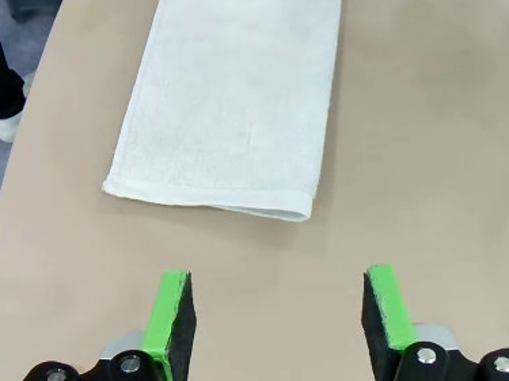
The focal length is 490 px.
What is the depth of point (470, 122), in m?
0.45
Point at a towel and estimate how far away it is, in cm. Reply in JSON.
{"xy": [227, 115], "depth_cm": 43.2}
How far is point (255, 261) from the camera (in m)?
0.39
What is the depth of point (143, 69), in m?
0.44
